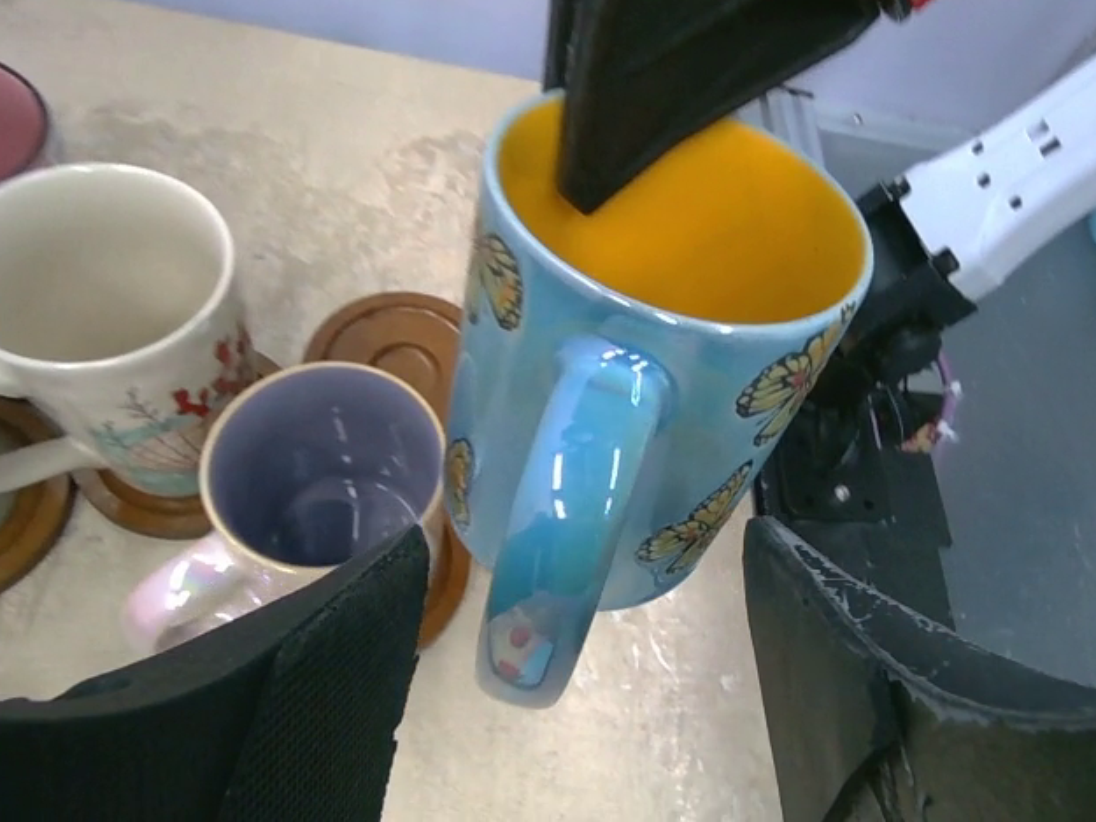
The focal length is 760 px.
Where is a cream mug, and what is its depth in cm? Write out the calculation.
Pixel: (79, 269)
Endpoints: (61, 167), (66, 472)
Apparent span = √((66 − 61)² + (472 − 167)²) = 305 px
Physical span ≈ 12.3 cm
Depth = focal length × physical span / apparent span = 760 × 12.3 / 305 = 30.6 cm
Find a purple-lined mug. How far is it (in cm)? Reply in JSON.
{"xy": [321, 461], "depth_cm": 35.5}
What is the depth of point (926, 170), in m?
0.370
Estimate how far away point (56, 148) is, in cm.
31.8
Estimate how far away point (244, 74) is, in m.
0.518
